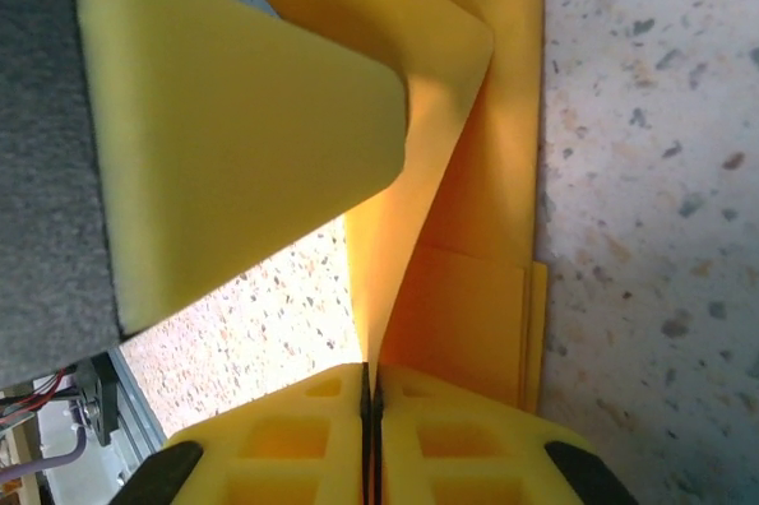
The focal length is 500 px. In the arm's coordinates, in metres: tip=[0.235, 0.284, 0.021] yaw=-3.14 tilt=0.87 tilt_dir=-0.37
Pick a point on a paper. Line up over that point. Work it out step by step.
Paper: at (464, 314)
Where the gripper would land: (426, 362)
Offset right in the picture ≈ 0.013 m
Offset up in the picture ≈ 0.016 m
Picture right, in the arm's axes = (cos(yaw), sin(yaw)) = (cos(-3.14), sin(-3.14)) = (-1.000, -0.002)
Picture up, in the arm's axes = (-sin(yaw), cos(yaw)) = (0.002, -1.000)
Move = offset right × picture right + offset up × picture up = 0.013 × (-1.000, -0.002) + 0.016 × (0.002, -1.000) = (-0.013, -0.016) m
New position = tip + move = (0.235, 0.284) + (-0.013, -0.016) = (0.222, 0.268) m
Length of the move = √((-0.013)² + (-0.016)²) = 0.021 m
Lined up already (within 0.02 m)? 0.021 ≥ 0.02, so no
